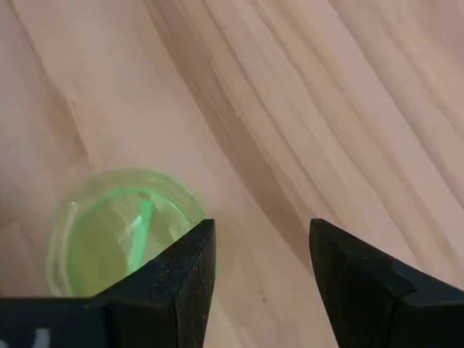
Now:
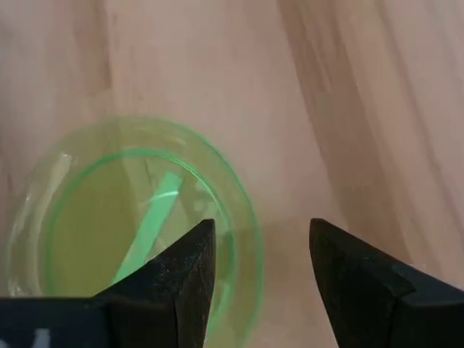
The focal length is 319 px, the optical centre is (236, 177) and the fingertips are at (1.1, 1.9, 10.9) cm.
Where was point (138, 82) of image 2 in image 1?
[105, 146]
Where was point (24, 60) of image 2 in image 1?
[13, 149]
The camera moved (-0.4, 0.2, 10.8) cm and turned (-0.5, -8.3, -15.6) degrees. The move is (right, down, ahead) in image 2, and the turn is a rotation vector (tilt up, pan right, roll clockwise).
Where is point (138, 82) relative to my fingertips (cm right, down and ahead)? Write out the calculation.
In image 1: (105, 146)
Lens distortion: small
Without the rotation = (105, 146) rotated by (0.5, 8.3, 15.6) degrees = (168, 118)
Shift in y = 118 - 82 = 36 px
Pixels from centre = 118 - 177 = -59 px
Depth = (focal length * move down - pixels from centre * move ahead) / shift = (319 * 0.2 - (-59) * 10.8) / 36 = (63.8 - (-637.2)) / 36 = 701 / 36 = 19.5 cm
Right of the camera = (x - centre x) * depth / focal length = (138 - 236) * 19.5 / 319 = -6.0 cm
Down from the camera = (y - centre y) * depth / focal length = (82 - 177) * 19.5 / 319 = -5.8 cm
From the fingertips = (right, down, depth) - fingertips = (-6.0, -5.8, 19.5) - (1.1, 1.9, 10.9) = (-7.1, -7.7, 8.6) cm
Would the fingertips close on that exact spot? no
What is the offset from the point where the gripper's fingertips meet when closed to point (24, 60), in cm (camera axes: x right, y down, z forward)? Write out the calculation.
In image 1: (13, 149)
Lens distortion: small
Without the rotation = (13, 149) rotated by (0.5, 8.3, 15.6) degrees = (89, 100)
Shift in x = 89 - 24 = 65 px
Pixels from centre = 89 - 236 = -147 px
Depth = (focal length * move right - pixels from centre * move ahead) / shift = (319 * (-0.4) - (-147) * 10.8) / 65 = (-127.6 - (-1587.6)) / 65 = 1460 / 65 = 22.5 cm
Right of the camera ≈ -15.1 cm
Down from the camera ≈ -8.4 cm
From the fingertips = (right, down, depth) - fingertips = (-15.1, -8.4, 22.5) - (1.1, 1.9, 10.9) = (-16.2, -10.3, 11.6) cm
Would the fingertips close on that exact spot? no
